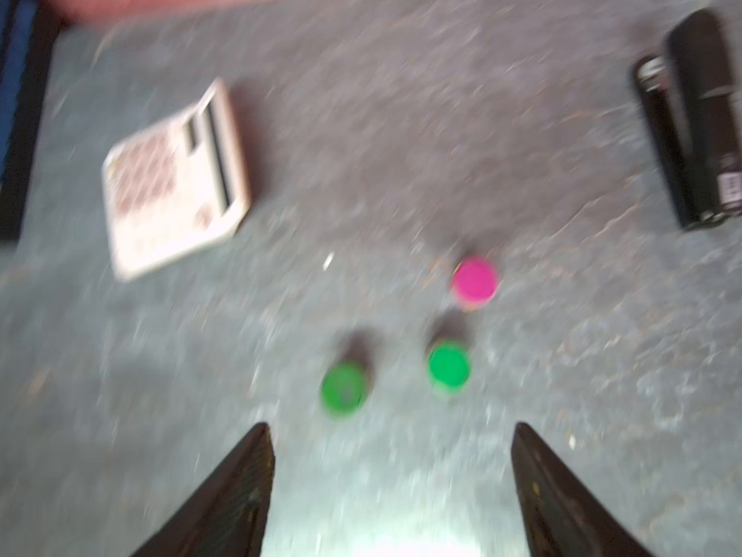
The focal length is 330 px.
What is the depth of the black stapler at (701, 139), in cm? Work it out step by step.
Real size: about 14.3 cm
Endpoints: (671, 31), (725, 220)
Size in pixels = sqrt((725 - 671)^2 + (220 - 31)^2) = 197 px
Distance = focal length * real size / size in pixels = 330 * 14.3 / 197 = 24.0 cm
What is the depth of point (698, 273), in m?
0.264
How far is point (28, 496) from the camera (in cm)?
26.7
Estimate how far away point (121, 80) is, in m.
0.344
